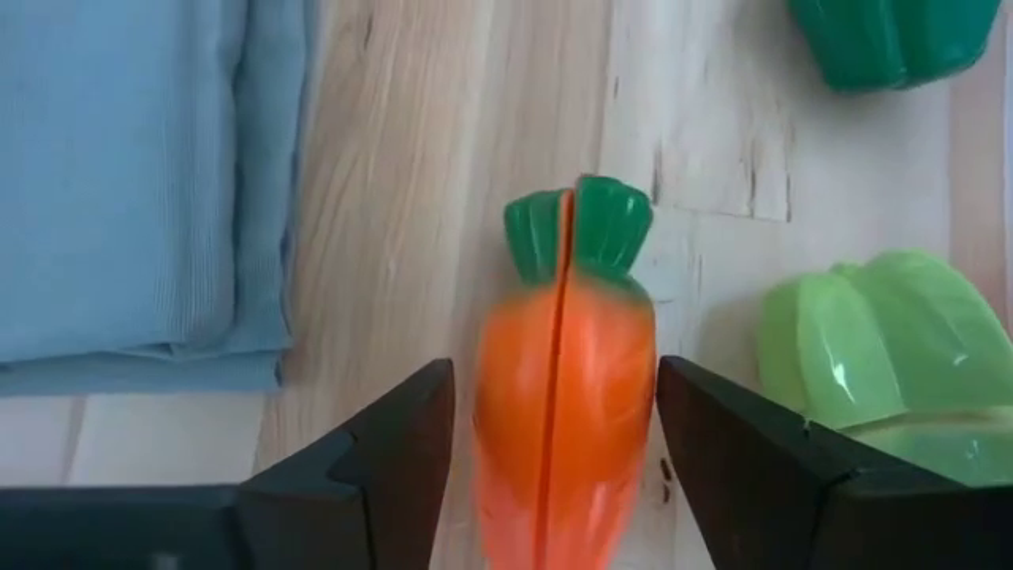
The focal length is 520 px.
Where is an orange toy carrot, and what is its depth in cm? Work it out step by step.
Location: (567, 338)
Edges: (479, 369), (653, 379)
Span in the image = √((653 − 479)² + (379 − 369)²) = 174 px
Real span ≈ 3.4 cm
Depth = focal length × real span ÷ span in the image = 520 × 3.4 ÷ 174 = 10.2 cm
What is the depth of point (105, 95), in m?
0.107
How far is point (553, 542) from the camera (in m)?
0.093
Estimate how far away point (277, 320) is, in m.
0.117
